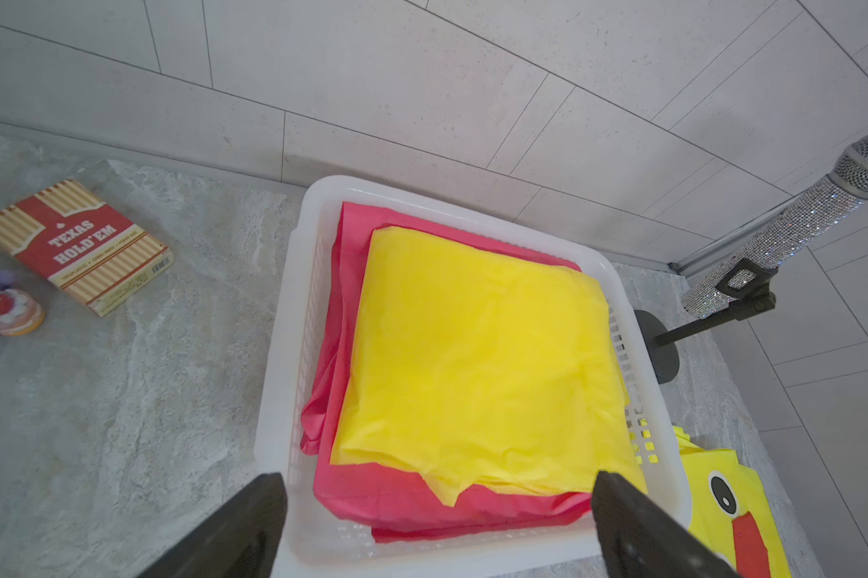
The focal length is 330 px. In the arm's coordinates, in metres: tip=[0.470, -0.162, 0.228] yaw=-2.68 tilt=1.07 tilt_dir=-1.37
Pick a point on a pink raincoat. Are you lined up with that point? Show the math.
Pink raincoat: at (390, 503)
Going straight down, the gripper lands at: (348, 493)
Offset right in the image ≈ 0.028 m
Offset up in the image ≈ -0.005 m
Image right, in the arm's axes = (cos(yaw), sin(yaw)) = (cos(-2.68), sin(-2.68)) = (-0.895, -0.445)
Image up, in the arm's axes = (-sin(yaw), cos(yaw)) = (0.445, -0.895)
Move = offset right × image right + offset up × image up = 0.028 × (-0.895, -0.445) + (-0.005) × (0.445, -0.895) = (-0.027, -0.008) m
New position = tip + move = (0.470, -0.162) + (-0.027, -0.008) = (0.443, -0.170) m
Distance to move = √((-0.027)² + (-0.008)²) = 0.028 m
Lined up (within 0.02 m)? 0.028 ≥ 0.02, so no
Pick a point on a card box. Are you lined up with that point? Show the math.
Card box: at (76, 246)
Going straight down, the gripper lands at: (348, 493)
Offset right in the image ≈ -0.211 m
Offset up in the image ≈ 0.148 m
Image right, in the arm's axes = (cos(yaw), sin(yaw)) = (cos(-2.68), sin(-2.68)) = (-0.895, -0.445)
Image up, in the arm's axes = (-sin(yaw), cos(yaw)) = (0.445, -0.895)
Move = offset right × image right + offset up × image up = -0.211 × (-0.895, -0.445) + 0.148 × (0.445, -0.895) = (0.255, -0.039) m
New position = tip + move = (0.470, -0.162) + (0.255, -0.039) = (0.725, -0.201) m
Distance to move = √(0.255² + (-0.039)²) = 0.258 m
Lined up (within 0.02 m)? 0.258 ≥ 0.02, so no
